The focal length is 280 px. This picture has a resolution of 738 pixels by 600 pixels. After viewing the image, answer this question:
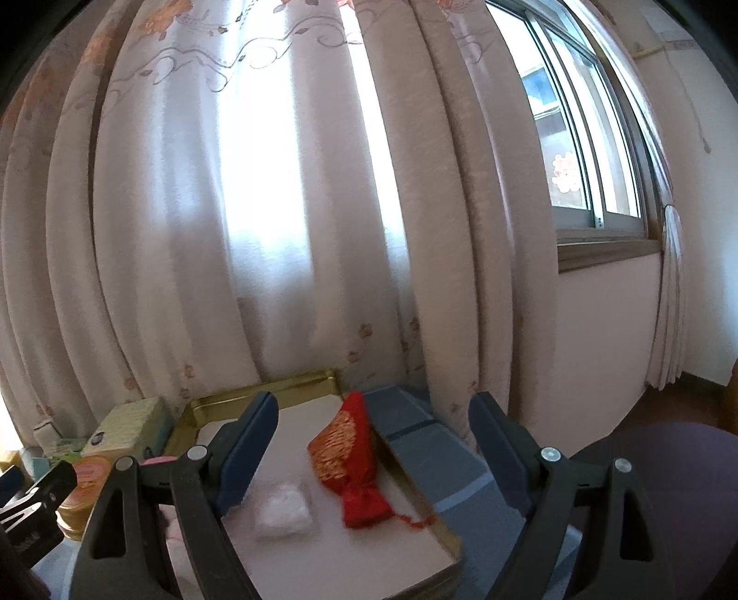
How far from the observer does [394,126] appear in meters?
0.226

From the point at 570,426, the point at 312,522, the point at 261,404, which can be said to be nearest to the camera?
the point at 261,404

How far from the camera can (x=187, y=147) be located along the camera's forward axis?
0.225 metres

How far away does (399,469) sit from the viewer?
0.181 m

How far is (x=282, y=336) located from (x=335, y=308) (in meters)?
0.073

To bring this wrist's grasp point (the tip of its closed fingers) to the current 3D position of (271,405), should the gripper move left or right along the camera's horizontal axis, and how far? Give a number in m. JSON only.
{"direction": "left", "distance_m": 0.042}

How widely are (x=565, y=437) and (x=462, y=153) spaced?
78.0 centimetres

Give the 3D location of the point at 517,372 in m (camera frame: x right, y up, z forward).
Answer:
(0.201, -0.076, 0.353)

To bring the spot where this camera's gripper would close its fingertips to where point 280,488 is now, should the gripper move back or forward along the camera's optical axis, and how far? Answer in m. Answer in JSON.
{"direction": "forward", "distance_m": 0.057}

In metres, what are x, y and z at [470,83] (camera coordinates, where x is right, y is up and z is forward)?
(0.096, 0.231, 0.197)

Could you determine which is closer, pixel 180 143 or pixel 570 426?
pixel 180 143

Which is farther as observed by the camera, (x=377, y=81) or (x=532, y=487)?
(x=377, y=81)

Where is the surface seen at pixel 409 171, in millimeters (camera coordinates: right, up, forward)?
(33, 132, 233)

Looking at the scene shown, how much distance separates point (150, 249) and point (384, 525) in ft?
1.160

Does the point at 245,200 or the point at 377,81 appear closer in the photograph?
the point at 377,81

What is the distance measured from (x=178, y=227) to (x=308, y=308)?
0.599 ft

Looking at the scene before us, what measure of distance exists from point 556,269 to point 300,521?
396 millimetres

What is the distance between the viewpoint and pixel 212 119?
24.8 cm

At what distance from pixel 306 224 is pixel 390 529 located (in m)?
0.305

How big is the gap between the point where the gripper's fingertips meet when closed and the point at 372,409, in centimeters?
22.0

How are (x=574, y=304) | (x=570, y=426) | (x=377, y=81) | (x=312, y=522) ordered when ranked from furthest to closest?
1. (x=570, y=426)
2. (x=574, y=304)
3. (x=377, y=81)
4. (x=312, y=522)

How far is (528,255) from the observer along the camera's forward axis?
0.311 meters

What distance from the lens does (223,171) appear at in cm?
26.7

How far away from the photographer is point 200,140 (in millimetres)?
235

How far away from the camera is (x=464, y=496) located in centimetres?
18.4

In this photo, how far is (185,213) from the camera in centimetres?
24.5

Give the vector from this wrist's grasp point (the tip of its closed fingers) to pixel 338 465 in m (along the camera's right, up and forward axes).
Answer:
(-0.027, -0.077, 0.068)
